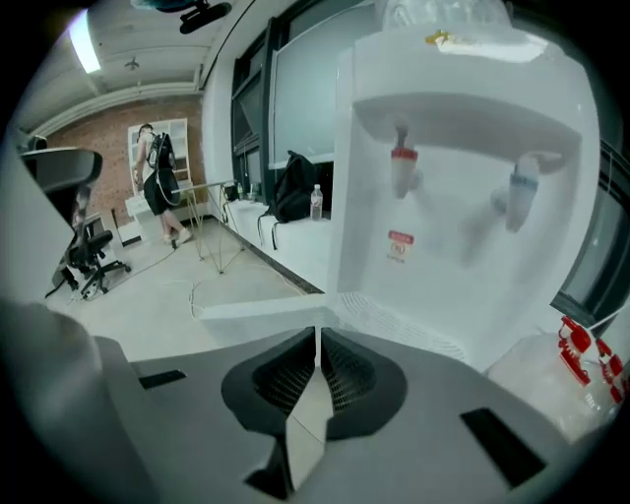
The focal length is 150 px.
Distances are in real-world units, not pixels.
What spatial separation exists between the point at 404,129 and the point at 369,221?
0.473 feet

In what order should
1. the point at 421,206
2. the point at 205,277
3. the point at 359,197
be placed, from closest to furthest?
the point at 421,206 → the point at 359,197 → the point at 205,277

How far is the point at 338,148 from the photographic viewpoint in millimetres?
198

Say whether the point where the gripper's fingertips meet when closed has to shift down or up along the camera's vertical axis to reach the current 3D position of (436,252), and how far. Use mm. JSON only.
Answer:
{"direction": "up", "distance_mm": 56}

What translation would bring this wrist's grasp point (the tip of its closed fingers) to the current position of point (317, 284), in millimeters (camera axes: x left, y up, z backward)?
(-1, -134, -784)

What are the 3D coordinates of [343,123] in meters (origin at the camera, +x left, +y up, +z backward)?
(-0.036, 0.193, -0.176)

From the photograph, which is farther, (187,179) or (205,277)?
(187,179)

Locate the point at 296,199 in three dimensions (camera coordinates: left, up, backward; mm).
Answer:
(150, 380, -985)

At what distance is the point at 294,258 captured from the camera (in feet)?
3.152

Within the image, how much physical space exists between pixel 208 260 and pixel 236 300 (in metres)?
0.737

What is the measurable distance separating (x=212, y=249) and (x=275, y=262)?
0.923 m

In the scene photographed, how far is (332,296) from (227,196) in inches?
91.40

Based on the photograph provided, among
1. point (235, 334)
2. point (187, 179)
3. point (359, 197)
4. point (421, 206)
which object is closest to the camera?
point (421, 206)

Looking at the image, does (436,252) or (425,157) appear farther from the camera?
(436,252)

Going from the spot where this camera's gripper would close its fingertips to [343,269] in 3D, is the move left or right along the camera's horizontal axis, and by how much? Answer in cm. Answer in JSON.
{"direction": "right", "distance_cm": 5.3}

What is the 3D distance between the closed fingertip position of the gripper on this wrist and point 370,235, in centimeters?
18.9

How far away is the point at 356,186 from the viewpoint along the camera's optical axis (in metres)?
0.215

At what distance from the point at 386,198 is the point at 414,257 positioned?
101mm

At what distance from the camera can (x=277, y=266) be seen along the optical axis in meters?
1.174

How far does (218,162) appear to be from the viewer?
1.788 metres

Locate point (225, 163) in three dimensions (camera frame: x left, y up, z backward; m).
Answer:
(1.424, 1.394, -1.866)

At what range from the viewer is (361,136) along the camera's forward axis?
17.6 cm

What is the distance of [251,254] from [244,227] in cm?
28.7

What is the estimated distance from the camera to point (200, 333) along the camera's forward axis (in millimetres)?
621

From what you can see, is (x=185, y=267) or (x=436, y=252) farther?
(x=185, y=267)

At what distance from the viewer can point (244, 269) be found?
119.6 centimetres

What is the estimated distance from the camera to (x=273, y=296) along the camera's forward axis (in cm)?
94.1
